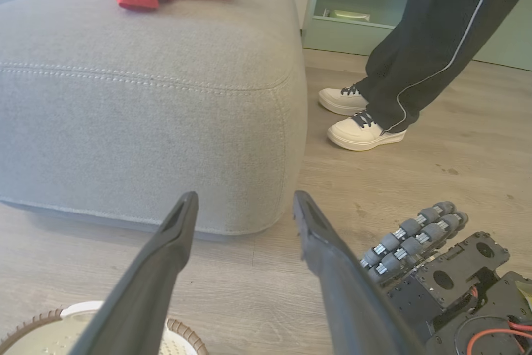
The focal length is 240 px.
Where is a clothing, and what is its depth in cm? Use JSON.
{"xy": [433, 42], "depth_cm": 53.2}
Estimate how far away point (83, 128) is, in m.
0.269
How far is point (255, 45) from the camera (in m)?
0.294
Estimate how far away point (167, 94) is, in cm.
24.8
